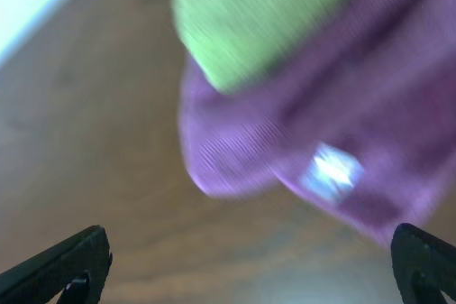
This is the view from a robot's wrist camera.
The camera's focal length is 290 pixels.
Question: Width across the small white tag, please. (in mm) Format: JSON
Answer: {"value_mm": 27}

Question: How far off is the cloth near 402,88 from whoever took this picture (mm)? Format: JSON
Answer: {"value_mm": 146}

